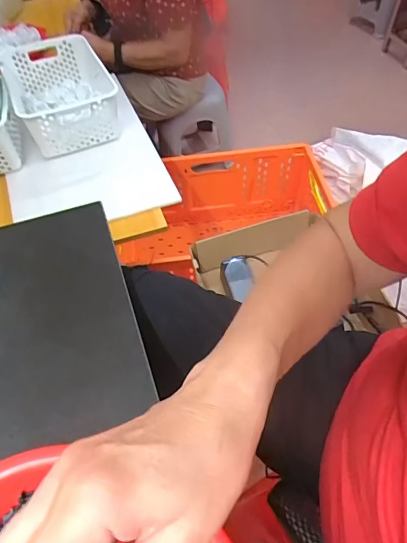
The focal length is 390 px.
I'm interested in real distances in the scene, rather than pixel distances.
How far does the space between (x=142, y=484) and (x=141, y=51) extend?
1211mm

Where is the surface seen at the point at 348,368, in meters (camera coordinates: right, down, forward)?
(0.172, 0.115, 0.464)

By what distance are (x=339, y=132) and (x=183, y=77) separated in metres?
0.637

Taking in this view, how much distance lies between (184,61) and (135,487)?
1286mm

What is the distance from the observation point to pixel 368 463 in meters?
0.291

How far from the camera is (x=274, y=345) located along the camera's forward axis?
0.227 metres

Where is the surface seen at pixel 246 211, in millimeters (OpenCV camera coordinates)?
(159, -220, 1437)

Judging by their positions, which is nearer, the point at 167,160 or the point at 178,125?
the point at 167,160

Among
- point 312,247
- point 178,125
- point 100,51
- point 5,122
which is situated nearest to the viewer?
point 312,247

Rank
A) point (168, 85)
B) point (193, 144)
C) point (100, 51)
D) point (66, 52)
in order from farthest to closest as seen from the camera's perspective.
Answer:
point (193, 144)
point (168, 85)
point (100, 51)
point (66, 52)

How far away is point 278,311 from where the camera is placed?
247mm

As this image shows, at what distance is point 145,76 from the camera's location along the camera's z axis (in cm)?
114.2

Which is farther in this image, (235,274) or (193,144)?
(193,144)

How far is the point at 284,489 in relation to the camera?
485 mm

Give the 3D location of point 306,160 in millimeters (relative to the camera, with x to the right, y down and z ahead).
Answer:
(330, -356, 1265)

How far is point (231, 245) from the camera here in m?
0.839

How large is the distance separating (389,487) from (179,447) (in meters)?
0.187

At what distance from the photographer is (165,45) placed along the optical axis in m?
1.113

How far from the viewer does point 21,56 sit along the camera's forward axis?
92.1 cm

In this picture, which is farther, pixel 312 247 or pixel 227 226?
pixel 227 226

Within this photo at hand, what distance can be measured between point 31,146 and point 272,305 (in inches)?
31.50

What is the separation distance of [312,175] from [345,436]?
0.993m

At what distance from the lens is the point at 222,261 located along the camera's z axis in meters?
0.850
